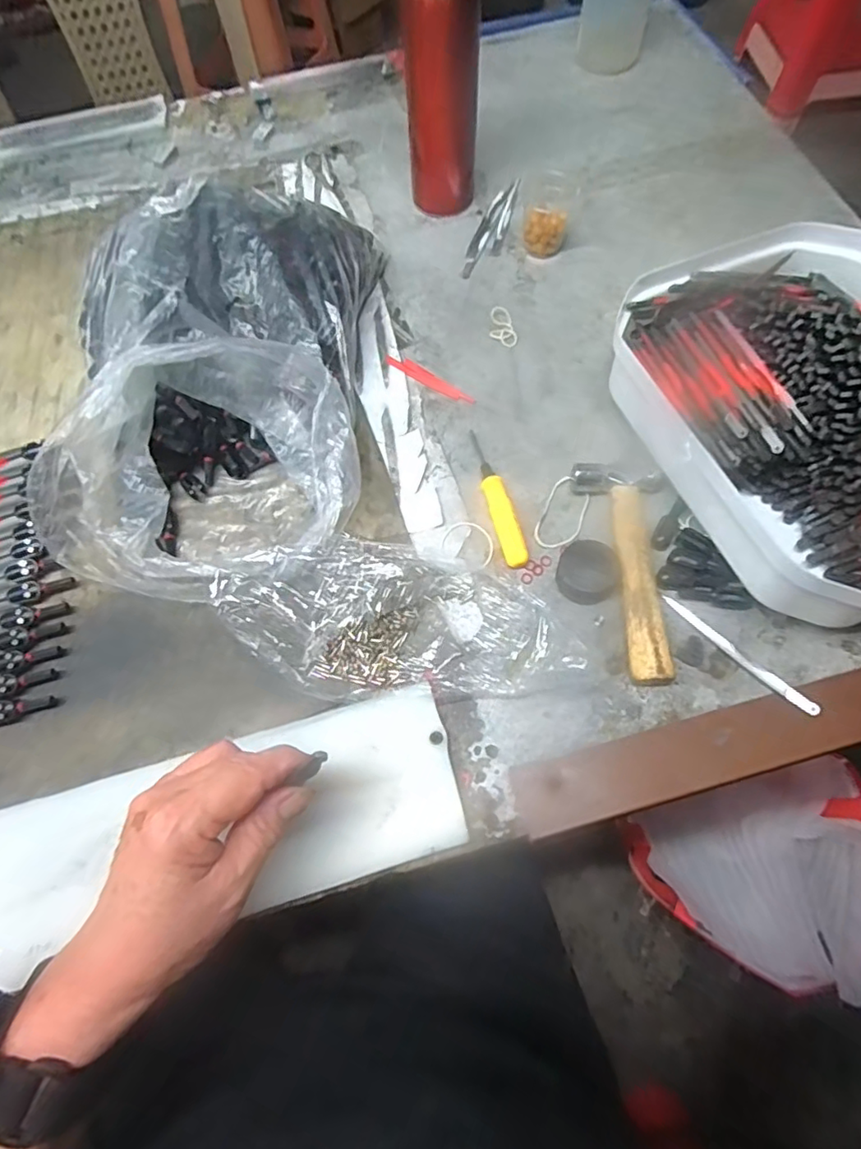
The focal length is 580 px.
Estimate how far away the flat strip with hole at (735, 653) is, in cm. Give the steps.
Opposite edges: (661, 598), (819, 715)
True size ≈ 12.0 cm
Apparent size = √((819 - 661)² + (715 - 598)²) = 197 px
Distance = focal length · true size / apparent size = 580 · 12.0 / 197 = 35.3 cm
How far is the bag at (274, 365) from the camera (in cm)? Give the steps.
Opposite edges: (274, 194), (159, 597)
True size ≈ 29.6 cm
Apparent size = √((274 - 159)² + (597 - 194)²) = 419 px
Distance = focal length · true size / apparent size = 580 · 29.6 / 419 = 41.0 cm
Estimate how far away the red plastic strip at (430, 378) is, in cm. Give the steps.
Opposite edges: (388, 355), (466, 403)
True size ≈ 7.3 cm
Apparent size = √((466 - 388)² + (403 - 355)²) = 92 px
Distance = focal length · true size / apparent size = 580 · 7.3 / 92 = 46.0 cm
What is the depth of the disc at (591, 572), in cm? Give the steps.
Opposite edges: (587, 539), (587, 605)
True size ≈ 4.4 cm
Apparent size = 605 - 539 = 66 px
Distance = focal length · true size / apparent size = 580 · 4.4 / 66 = 38.7 cm
